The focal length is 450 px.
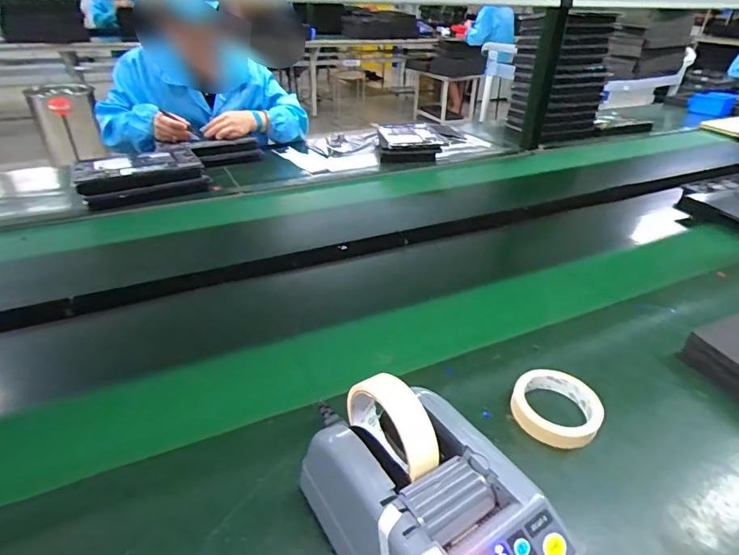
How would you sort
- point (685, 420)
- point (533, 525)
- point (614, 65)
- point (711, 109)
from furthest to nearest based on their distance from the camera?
point (614, 65) > point (711, 109) > point (685, 420) > point (533, 525)

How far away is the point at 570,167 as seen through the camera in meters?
1.454

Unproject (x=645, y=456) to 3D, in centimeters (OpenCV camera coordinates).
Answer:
(31.1, 20.2, 51.1)

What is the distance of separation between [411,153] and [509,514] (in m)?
1.085

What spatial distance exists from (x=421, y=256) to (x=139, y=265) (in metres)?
0.580

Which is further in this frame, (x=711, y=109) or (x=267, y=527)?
(x=711, y=109)

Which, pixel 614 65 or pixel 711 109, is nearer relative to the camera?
pixel 711 109

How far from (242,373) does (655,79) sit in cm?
250.5

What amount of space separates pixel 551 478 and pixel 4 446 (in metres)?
0.592

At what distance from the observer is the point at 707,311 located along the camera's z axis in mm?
717

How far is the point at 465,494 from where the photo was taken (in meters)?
0.322

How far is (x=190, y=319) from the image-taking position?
2.380ft

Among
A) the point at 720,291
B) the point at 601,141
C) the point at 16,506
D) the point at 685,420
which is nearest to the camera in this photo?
the point at 16,506

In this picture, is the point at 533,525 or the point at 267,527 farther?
the point at 267,527

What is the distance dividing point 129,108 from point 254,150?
33.7 centimetres

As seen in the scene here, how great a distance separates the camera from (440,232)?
90.6cm

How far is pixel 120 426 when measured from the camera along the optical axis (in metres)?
0.526

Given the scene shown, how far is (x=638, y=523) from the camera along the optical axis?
17.64 inches

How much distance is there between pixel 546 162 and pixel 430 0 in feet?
3.875

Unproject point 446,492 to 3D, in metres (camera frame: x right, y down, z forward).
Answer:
(0.055, 0.152, 0.322)

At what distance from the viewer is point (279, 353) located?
1.979ft

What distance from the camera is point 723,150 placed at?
1567 millimetres

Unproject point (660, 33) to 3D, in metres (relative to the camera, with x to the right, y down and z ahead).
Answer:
(1.294, -1.085, 2.021)
